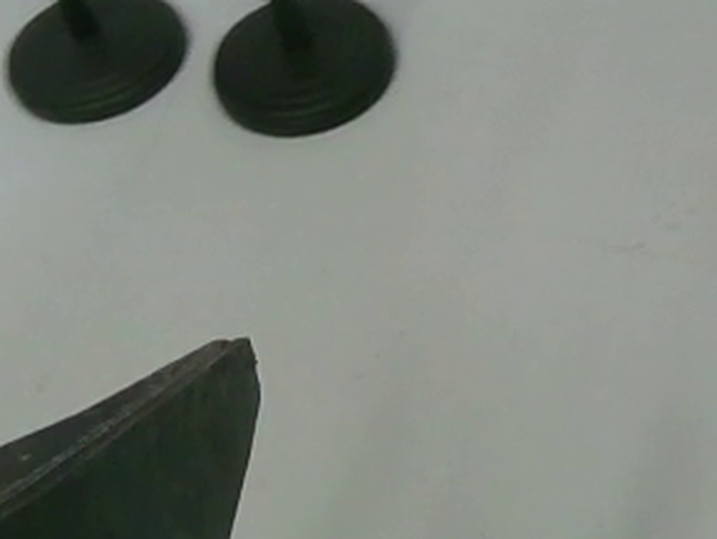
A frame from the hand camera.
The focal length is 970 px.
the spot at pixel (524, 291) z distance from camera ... 18.7 inches
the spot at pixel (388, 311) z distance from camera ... 19.2 inches
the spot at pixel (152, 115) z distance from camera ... 23.9 inches
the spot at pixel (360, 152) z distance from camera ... 21.7 inches
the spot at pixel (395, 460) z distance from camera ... 17.3 inches
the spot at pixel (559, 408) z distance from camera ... 17.1 inches
